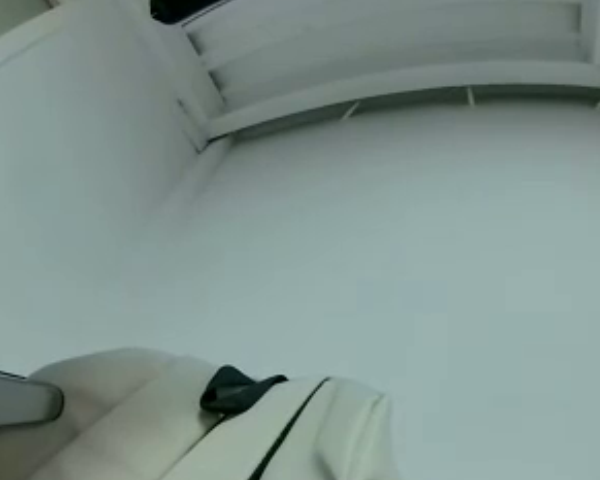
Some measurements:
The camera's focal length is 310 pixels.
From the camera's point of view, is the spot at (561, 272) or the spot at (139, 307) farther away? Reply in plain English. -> Of the spot at (139, 307) and the spot at (561, 272), the one farther from the camera is the spot at (139, 307).
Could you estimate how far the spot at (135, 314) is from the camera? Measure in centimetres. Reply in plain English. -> Seen from the camera, the spot at (135, 314) lies at a depth of 106.8 cm.
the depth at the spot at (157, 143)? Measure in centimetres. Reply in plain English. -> The spot at (157, 143) has a depth from the camera of 148.8 cm.
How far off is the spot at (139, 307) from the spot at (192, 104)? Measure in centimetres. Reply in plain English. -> distance from the spot at (192, 104) to the spot at (139, 307) is roughly 107.0 cm
